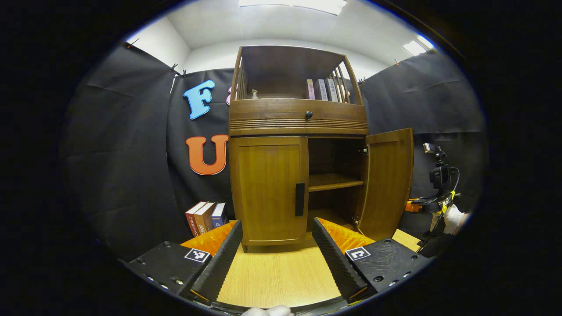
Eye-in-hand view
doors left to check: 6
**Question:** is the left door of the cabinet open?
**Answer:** no, it's closed.

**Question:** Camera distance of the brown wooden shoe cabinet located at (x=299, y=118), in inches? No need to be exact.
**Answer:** 18 inches

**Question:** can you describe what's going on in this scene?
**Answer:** a brown cabinet stands in front of black curtains, with its right door open and its left door closed. there are books on top and on the floor to the left, plus colorful letters hanging on the curtain. two gripper jaws with orange parts reach in from the bottom.

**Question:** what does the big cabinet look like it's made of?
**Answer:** it looks like it's made of brown wood.

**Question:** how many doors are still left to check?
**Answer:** 6 doors

